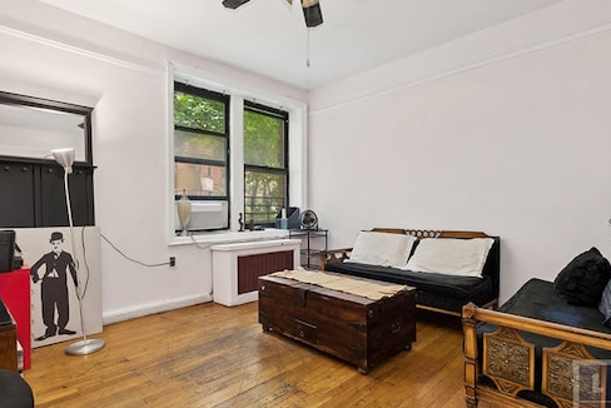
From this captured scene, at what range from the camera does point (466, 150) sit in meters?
3.81

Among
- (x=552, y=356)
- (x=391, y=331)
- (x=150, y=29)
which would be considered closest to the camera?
(x=552, y=356)

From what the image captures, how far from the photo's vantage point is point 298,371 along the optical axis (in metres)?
2.38

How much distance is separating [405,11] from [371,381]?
3166mm

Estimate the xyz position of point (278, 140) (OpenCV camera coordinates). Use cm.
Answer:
(-43, -98, 542)

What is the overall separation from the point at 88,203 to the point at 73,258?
53 centimetres

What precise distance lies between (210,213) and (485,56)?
11.8ft

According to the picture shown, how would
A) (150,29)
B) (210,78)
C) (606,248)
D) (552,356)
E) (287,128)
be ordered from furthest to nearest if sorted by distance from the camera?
1. (287,128)
2. (210,78)
3. (150,29)
4. (606,248)
5. (552,356)

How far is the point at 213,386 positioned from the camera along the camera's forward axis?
2.17 metres

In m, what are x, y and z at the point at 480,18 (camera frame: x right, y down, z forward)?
(1.68, -1.79, 3.44)

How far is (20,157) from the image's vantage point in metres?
2.82

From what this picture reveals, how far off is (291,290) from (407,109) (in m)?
2.72

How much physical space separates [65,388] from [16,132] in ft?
6.86

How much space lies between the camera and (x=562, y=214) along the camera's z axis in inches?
126

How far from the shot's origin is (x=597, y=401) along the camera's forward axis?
143 cm

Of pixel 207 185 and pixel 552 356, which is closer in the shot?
pixel 552 356

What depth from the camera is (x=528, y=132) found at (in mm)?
3407

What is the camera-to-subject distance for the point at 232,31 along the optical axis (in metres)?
3.61

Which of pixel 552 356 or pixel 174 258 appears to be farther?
pixel 174 258

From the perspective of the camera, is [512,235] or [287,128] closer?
[512,235]

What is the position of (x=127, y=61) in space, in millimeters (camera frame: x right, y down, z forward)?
(-1815, -1436, 3522)

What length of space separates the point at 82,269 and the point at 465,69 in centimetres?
427

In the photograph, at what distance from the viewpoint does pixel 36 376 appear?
228 cm
